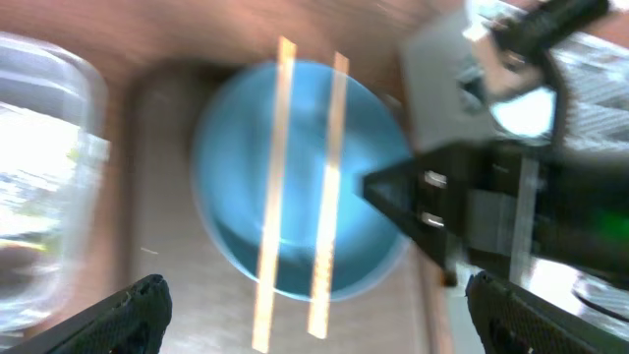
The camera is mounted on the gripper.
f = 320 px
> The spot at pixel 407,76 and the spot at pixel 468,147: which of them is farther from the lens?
spot at pixel 407,76
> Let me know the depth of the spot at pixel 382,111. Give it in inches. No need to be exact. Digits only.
12
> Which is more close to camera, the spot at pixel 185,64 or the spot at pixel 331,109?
spot at pixel 185,64
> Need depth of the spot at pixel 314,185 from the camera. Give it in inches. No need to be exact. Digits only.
13
